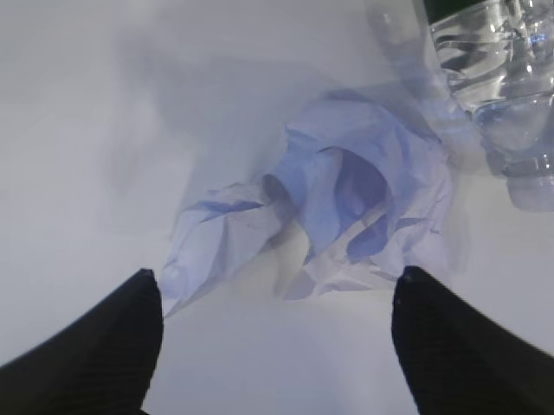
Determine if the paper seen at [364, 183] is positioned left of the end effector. No
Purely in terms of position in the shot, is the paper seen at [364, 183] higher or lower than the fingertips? Higher
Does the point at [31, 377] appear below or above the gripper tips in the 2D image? Below
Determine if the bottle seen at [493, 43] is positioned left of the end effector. No
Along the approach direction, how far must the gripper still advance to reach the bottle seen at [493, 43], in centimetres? ~7.9 centimetres
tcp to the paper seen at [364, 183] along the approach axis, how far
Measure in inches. ~2.1 inches
